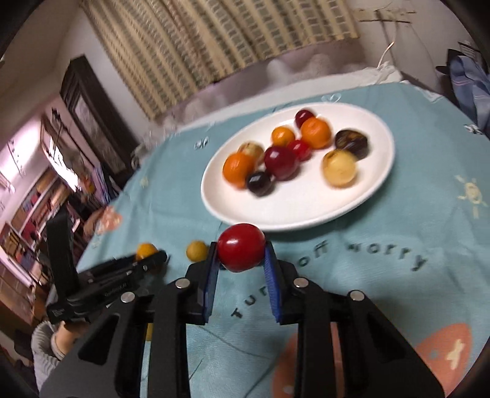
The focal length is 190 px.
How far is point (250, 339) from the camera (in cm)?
11.7
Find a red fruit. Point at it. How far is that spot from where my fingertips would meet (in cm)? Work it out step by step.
Where the fingertips would meet: pixel (244, 251), depth ~ 12.9 cm
Red fruit: pixel (241, 251), depth ~ 10.9 cm
Forward = object depth - fingertip depth = 10.9 - 12.9 = -2.0 cm
Right of the fingertips ~ -0.2 cm
Down from the fingertips ~ -0.6 cm
Straight-line distance = sqrt(forward**2 + right**2 + down**2) = sqrt((-2.0)**2 + (-0.2)**2 + (-0.6)**2) = 2.1 cm
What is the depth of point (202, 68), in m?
0.77
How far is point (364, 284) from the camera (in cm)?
10.7
